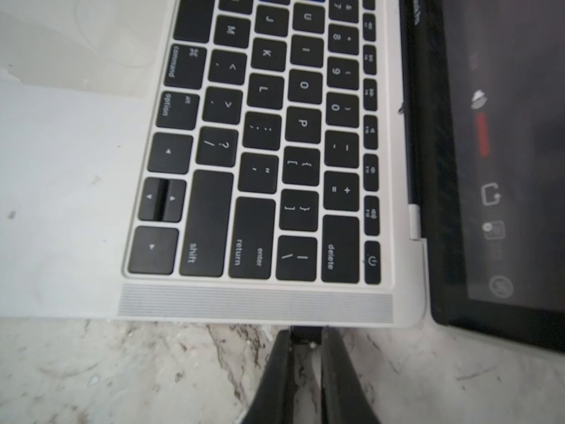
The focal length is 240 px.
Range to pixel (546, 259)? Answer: 6.7 cm
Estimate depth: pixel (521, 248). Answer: 7.3 cm
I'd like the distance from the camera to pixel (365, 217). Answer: 10.2 cm
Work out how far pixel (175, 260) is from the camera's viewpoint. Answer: 9.9 cm
